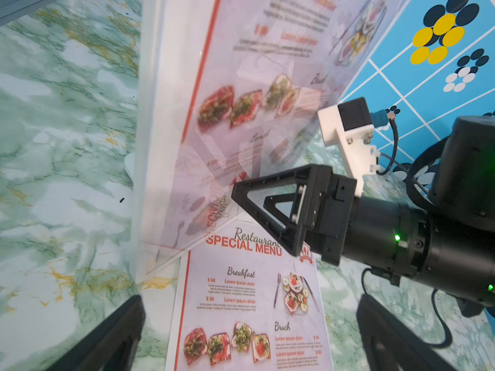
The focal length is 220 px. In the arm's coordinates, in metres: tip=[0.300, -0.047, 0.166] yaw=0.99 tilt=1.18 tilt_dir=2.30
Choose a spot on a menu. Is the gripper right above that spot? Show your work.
Menu: pixel (247, 337)
Spot straight below the gripper: (156, 332)
Offset right in the picture ≈ 0.100 m
Offset up in the picture ≈ 0.000 m
Picture right, in the arm's axes = (cos(yaw), sin(yaw)) = (cos(0.99), sin(0.99)) = (0.549, 0.836)
Picture up, in the arm's axes = (-sin(yaw), cos(yaw)) = (-0.836, 0.549)
Move = offset right × picture right + offset up × picture up = 0.100 × (0.549, 0.836) + 0.000 × (-0.836, 0.549) = (0.055, 0.084) m
Target = tip + move = (0.300, -0.047) + (0.055, 0.084) = (0.355, 0.037) m
Length of the move = √(0.055² + 0.084²) = 0.100 m
Lined up (within 0.02 m)? 0.100 ≥ 0.02, so no
